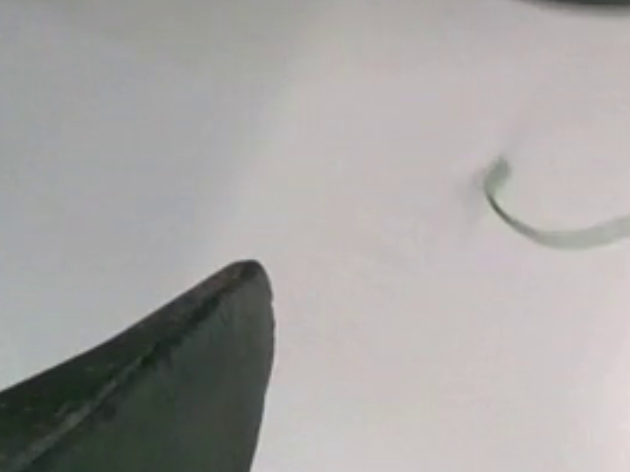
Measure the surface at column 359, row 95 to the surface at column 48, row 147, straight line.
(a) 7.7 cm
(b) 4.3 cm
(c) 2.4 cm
a
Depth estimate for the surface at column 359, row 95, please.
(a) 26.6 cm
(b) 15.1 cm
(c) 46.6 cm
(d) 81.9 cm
a
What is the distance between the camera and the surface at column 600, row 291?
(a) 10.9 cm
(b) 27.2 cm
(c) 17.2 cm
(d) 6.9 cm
b
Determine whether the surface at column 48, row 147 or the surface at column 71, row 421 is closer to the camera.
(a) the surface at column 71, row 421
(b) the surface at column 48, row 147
a
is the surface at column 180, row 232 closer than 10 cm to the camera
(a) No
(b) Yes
a
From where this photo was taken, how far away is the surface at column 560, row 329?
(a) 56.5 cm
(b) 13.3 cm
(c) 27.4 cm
c
